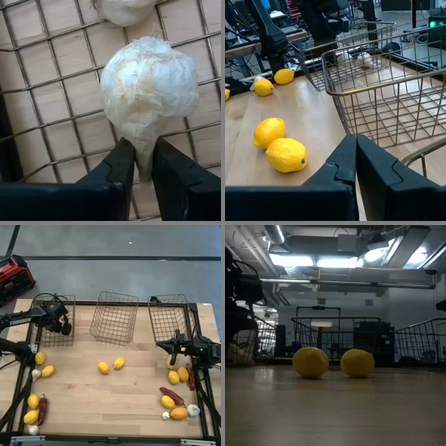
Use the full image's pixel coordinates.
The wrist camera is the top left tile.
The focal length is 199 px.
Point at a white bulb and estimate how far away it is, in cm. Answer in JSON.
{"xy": [148, 86], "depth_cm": 7.8}
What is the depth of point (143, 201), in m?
0.162
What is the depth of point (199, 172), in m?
0.066
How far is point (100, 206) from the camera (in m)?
0.036
